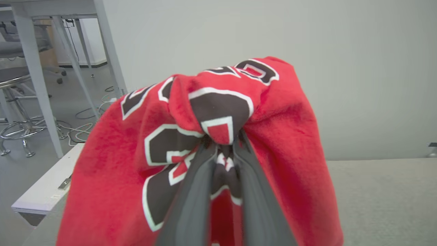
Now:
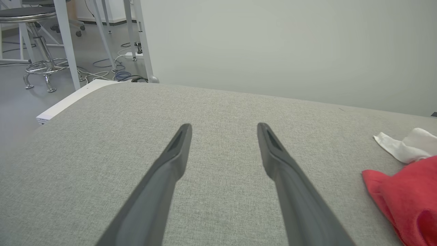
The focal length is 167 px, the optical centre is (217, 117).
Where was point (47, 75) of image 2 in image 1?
[24, 139]
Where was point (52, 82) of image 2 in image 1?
[30, 144]
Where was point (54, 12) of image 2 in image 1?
[28, 74]
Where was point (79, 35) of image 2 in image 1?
[60, 82]
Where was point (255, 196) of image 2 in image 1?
out of view
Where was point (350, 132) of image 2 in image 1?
[368, 216]
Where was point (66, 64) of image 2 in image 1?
[45, 123]
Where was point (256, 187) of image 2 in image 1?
out of view
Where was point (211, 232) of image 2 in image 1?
out of view
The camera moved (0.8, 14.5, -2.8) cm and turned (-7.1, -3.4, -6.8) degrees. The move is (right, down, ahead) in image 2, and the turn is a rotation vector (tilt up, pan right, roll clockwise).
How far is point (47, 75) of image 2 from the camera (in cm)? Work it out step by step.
In image 1: (24, 139)
Lens distortion: too large to triangulate
Depth ≈ 100.8 cm
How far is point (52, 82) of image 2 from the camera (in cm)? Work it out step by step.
In image 1: (30, 144)
Lens distortion: too large to triangulate
Depth ≈ 111.4 cm
